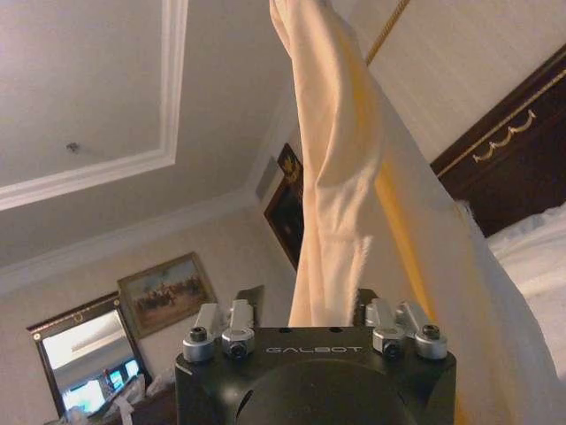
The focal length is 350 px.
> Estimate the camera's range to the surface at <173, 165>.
Looks like 10.2 feet.
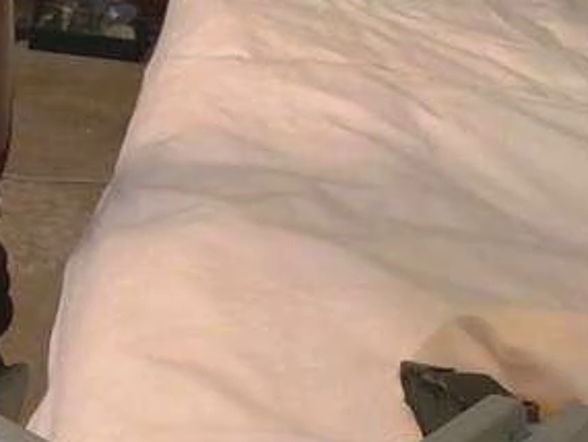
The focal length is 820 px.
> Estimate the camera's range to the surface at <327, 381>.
Looks like 1.1 feet.
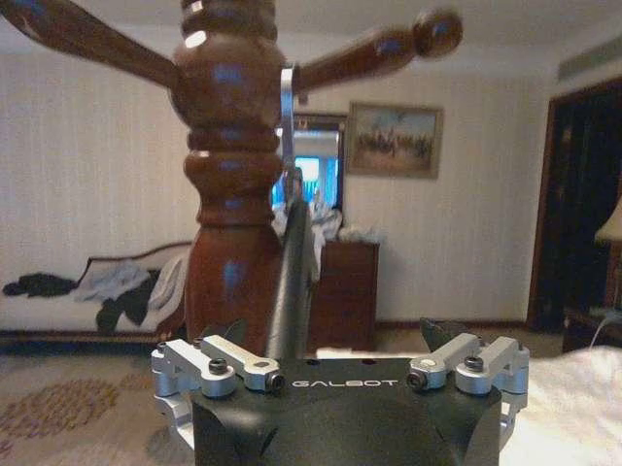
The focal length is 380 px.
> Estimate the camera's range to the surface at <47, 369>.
Looks like 8.5 feet.
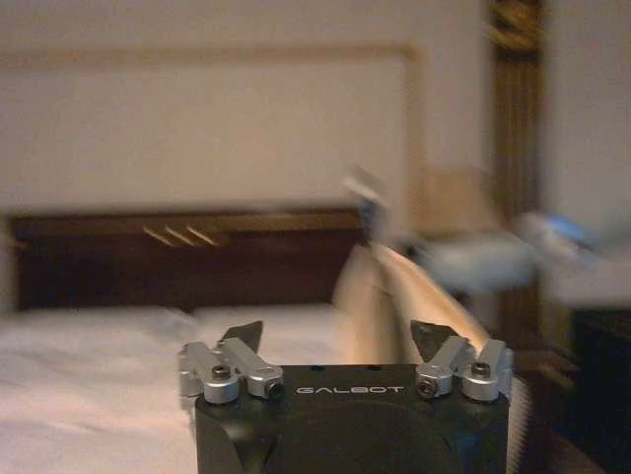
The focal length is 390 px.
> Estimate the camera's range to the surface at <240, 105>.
Looks like 7.1 feet.
